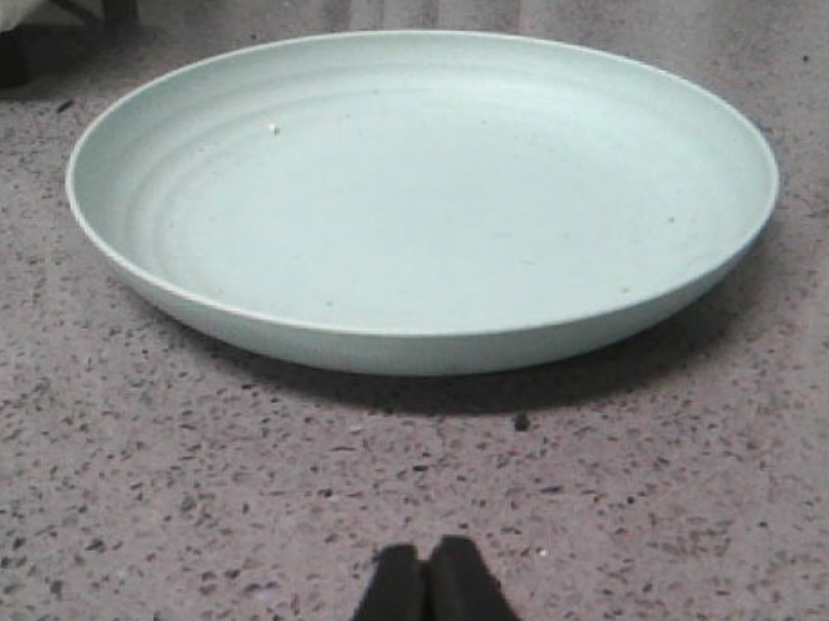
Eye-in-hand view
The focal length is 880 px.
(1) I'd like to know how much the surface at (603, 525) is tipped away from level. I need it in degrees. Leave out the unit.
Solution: 0
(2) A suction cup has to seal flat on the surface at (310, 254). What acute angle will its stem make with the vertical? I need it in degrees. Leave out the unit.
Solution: 1
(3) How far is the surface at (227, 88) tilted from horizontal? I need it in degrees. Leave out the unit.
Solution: 59
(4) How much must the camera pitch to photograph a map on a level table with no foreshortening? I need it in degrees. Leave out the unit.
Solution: 56
